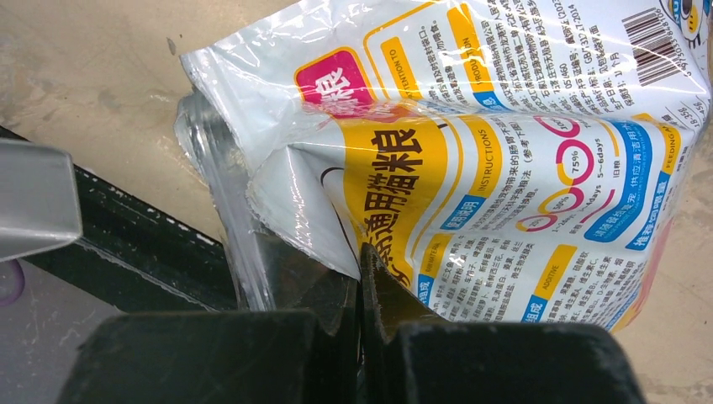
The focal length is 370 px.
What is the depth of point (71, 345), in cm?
37.4
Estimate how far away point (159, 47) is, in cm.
31.5
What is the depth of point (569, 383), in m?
0.031
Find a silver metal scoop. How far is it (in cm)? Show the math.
Location: (40, 218)
Endpoints: (40, 146), (40, 252)
Apparent size = 252 − 146 = 106 px
Actual size ≈ 5.7 cm
Depth = focal length × actual size / apparent size = 370 × 5.7 / 106 = 19.9 cm
